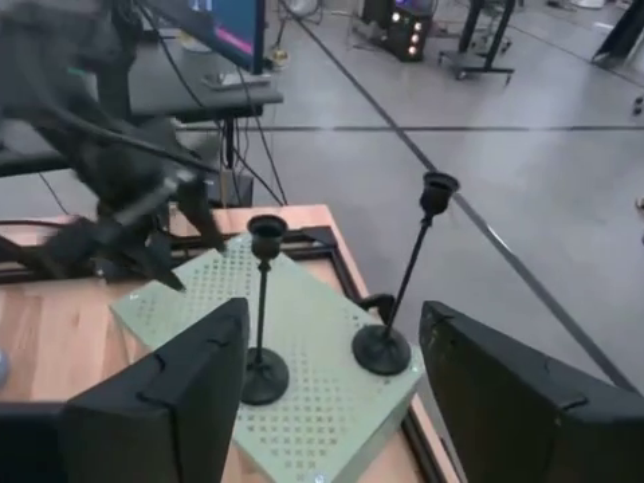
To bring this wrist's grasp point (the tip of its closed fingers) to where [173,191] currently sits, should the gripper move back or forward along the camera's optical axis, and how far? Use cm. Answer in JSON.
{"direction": "forward", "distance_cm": 28.7}

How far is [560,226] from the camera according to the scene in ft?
9.000

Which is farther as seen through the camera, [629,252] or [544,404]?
[629,252]

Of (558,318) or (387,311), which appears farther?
(558,318)

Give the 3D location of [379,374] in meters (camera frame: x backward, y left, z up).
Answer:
(-0.486, -0.062, -0.148)

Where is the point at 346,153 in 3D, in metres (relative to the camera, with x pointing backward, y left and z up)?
(-3.015, -0.164, 0.603)

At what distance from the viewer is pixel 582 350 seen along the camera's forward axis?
1.966m

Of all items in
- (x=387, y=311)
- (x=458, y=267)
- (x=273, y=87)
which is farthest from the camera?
(x=458, y=267)

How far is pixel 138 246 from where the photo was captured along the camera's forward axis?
0.373 m

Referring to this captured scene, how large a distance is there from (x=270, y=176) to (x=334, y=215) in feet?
1.630

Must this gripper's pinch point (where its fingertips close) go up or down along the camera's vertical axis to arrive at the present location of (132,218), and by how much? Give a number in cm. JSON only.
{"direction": "up", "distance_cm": 4.0}

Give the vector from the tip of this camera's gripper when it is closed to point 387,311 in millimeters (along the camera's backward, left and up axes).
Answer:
(-644, -106, -101)

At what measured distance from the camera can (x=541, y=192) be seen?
3019mm

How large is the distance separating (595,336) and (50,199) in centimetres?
266.6

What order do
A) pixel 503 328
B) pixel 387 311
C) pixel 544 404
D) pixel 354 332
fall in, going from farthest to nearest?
pixel 503 328, pixel 387 311, pixel 354 332, pixel 544 404

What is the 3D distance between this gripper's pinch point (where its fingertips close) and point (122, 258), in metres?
0.318

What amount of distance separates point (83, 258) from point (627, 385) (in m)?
2.164

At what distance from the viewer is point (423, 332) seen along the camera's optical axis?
107mm

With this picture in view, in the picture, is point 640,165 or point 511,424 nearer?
point 511,424

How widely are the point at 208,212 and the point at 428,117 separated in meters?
3.574

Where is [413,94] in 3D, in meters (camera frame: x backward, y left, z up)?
(-4.055, -0.834, 1.348)

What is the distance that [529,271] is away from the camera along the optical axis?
2.339 m

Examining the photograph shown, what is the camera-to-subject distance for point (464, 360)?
85 mm

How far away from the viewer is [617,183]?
3.305 meters

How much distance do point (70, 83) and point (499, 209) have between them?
2.771 m

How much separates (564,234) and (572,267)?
0.311 meters

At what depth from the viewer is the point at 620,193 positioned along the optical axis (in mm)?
3184
